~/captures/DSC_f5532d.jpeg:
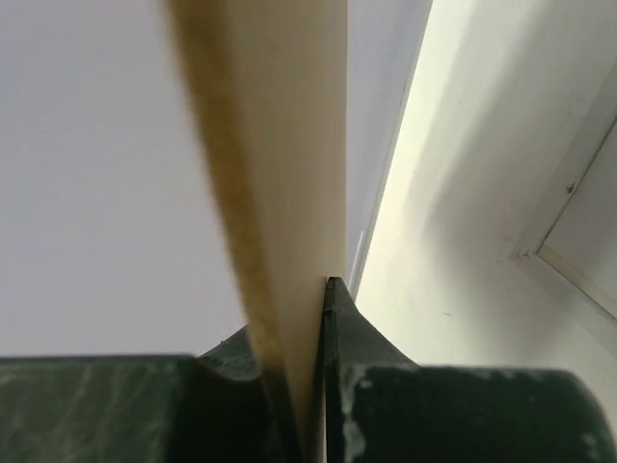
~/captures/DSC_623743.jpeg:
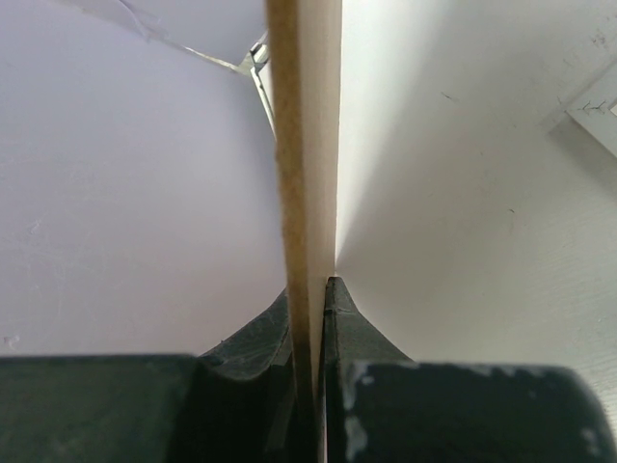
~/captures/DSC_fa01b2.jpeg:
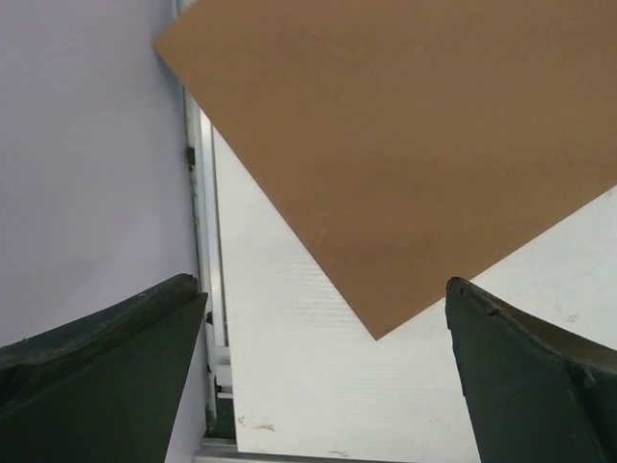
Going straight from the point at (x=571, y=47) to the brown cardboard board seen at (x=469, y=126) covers 9 cm.
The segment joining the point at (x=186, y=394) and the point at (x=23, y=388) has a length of 34 cm.
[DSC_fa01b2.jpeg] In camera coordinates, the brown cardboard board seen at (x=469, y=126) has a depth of 31 cm.
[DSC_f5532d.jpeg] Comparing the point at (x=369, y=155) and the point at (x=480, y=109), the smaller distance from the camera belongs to the point at (x=480, y=109).
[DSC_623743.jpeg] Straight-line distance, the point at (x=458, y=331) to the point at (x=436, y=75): 23 cm.
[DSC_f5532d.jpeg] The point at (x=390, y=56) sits 53 cm from the camera.
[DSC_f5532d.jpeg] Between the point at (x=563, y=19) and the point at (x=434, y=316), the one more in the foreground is the point at (x=563, y=19).
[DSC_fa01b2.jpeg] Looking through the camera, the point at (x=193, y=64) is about 34 cm away.
